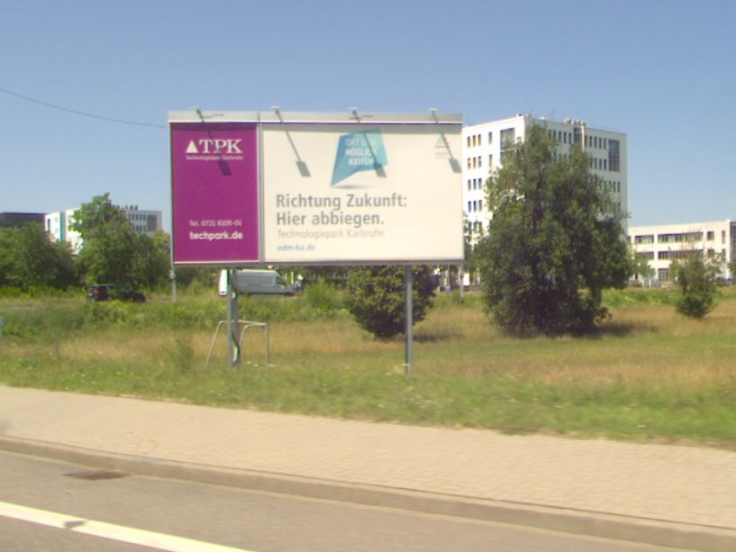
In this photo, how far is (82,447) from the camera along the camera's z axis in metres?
9.14

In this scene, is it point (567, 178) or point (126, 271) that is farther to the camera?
point (126, 271)

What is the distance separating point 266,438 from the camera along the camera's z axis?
359 inches

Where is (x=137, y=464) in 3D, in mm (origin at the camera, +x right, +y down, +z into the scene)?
(-2143, 1695, 8456)

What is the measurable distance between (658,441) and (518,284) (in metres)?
47.5

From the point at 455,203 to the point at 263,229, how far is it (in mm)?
5386

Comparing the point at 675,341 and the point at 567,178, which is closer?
the point at 675,341

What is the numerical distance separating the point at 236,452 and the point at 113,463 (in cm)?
123

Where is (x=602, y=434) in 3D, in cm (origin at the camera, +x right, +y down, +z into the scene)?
(224, 146, 827)

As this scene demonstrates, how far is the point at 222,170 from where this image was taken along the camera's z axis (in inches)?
971

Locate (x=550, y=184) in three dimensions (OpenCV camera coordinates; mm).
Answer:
(11508, -5533, 54926)

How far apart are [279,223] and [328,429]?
15616 millimetres

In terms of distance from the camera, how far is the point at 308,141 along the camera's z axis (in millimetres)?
24767

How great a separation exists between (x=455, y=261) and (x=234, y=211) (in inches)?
246

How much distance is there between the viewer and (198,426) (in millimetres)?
10015

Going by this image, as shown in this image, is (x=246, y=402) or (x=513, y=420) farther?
(x=246, y=402)

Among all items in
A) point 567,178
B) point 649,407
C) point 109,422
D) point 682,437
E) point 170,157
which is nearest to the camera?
point 682,437

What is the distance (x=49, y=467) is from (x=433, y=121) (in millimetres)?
17917

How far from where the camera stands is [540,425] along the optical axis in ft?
28.8

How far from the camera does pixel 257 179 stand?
24684 mm

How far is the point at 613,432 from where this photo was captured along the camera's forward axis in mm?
8227

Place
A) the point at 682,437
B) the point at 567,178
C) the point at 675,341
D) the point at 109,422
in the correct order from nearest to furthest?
the point at 682,437 < the point at 109,422 < the point at 675,341 < the point at 567,178

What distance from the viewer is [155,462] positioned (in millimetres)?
8379
